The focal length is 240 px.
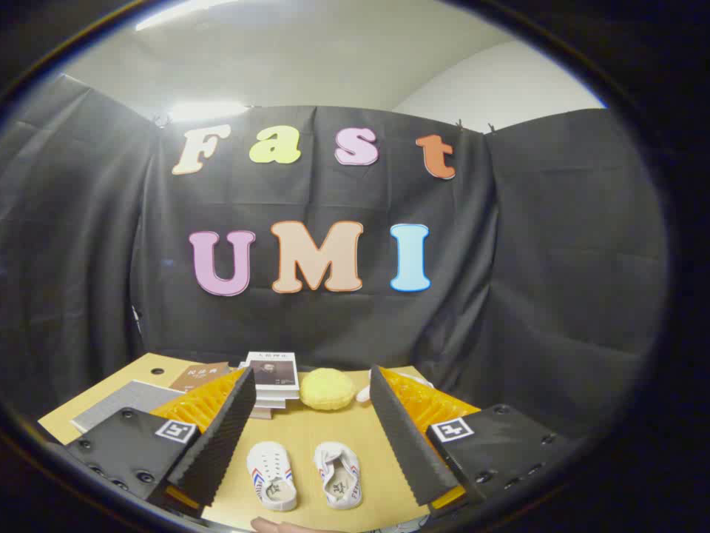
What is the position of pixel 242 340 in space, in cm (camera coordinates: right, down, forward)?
(-45.6, 35.0, 88.1)

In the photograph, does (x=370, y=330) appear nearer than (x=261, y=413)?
No

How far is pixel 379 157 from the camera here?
0.958m

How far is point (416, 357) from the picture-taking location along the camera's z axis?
985mm

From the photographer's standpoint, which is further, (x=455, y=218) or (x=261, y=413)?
(x=455, y=218)

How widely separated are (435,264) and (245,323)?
843 mm

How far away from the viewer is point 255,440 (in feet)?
1.260

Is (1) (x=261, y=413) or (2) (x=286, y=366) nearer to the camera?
(1) (x=261, y=413)

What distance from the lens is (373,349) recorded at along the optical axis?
0.956m

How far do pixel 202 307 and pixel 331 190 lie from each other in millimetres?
774

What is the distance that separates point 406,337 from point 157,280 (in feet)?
3.722

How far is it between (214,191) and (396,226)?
78.6cm

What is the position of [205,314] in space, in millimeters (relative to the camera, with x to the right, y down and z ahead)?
(-615, 227, 855)

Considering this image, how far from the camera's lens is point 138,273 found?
30.83 inches

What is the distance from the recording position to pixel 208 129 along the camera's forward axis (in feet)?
2.801

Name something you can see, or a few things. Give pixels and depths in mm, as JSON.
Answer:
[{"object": "wooden table", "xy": [315, 444], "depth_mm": 406}]

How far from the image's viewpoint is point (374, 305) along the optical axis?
96.5 cm

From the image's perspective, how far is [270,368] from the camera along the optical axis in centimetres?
62.9
